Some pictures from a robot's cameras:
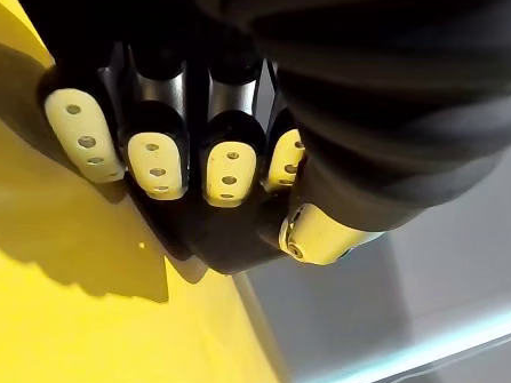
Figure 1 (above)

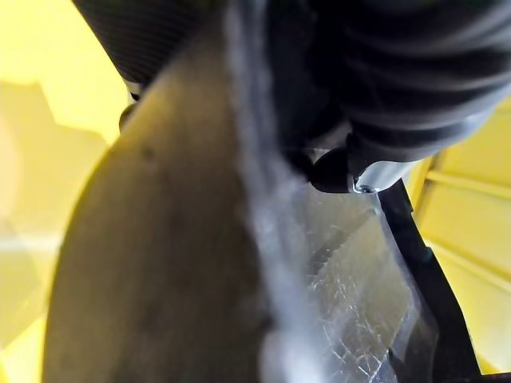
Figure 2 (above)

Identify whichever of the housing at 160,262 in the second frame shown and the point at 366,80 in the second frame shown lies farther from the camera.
housing at 160,262 in the second frame shown

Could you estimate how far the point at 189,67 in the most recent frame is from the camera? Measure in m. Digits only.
0.062

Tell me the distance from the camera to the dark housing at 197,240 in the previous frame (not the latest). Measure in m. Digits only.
0.133

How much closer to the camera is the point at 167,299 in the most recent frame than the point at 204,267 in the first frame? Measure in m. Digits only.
0.098

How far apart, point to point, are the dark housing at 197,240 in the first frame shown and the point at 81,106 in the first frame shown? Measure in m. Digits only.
0.070

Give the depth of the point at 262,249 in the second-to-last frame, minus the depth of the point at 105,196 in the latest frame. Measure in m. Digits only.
0.060

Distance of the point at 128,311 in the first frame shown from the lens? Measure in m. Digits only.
0.084

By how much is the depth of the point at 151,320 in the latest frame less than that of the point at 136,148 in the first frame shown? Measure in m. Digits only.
0.025

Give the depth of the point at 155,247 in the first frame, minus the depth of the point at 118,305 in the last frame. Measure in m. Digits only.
0.050

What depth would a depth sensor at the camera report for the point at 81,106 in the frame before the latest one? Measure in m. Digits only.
0.076

